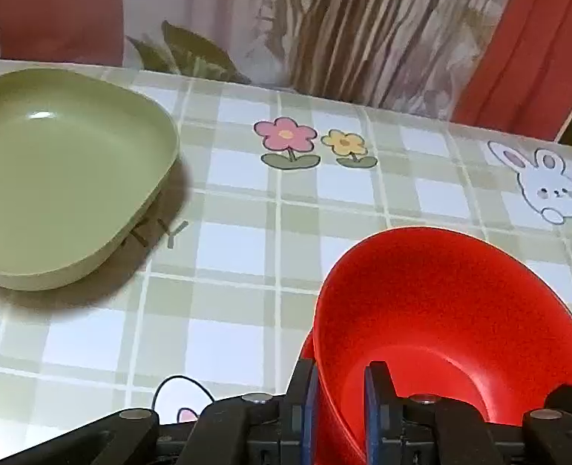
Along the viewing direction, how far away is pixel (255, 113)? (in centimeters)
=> 39 cm
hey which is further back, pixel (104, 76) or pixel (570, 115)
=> Pixel (570, 115)
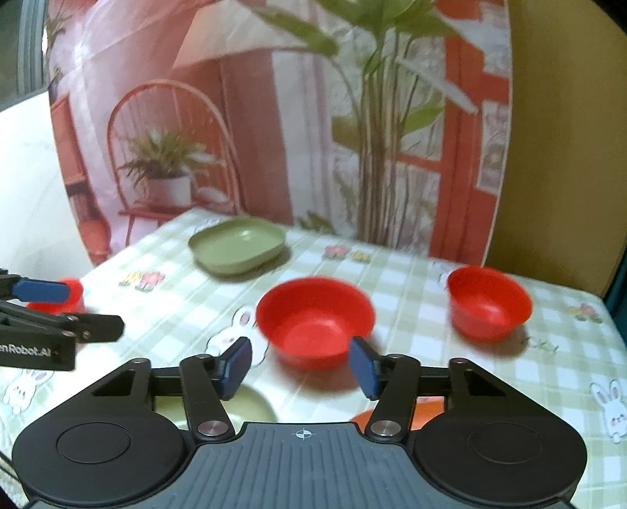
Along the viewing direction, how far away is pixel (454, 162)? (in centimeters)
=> 43 cm
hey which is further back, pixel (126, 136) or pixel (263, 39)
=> Pixel (126, 136)
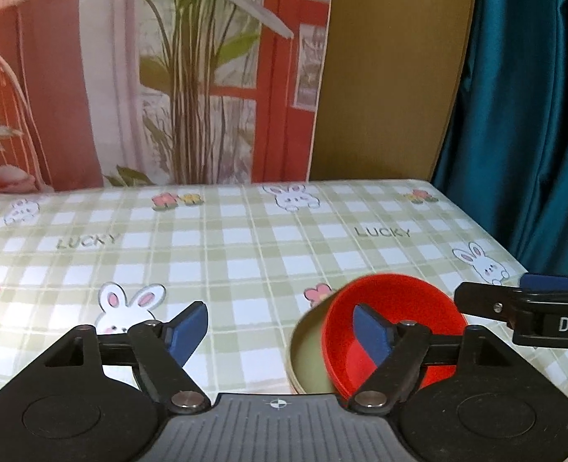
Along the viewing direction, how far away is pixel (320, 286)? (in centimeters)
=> 35 cm
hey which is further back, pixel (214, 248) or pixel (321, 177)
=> Pixel (321, 177)
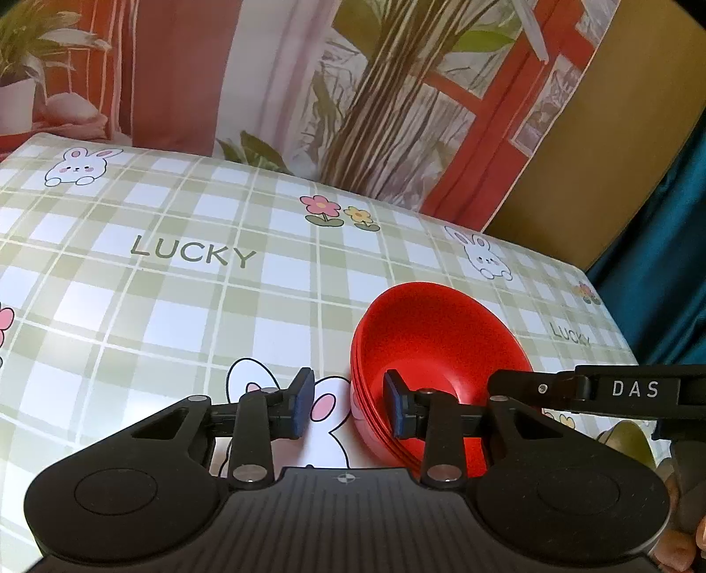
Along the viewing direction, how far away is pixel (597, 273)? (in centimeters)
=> 56 cm
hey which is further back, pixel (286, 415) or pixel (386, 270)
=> Pixel (386, 270)
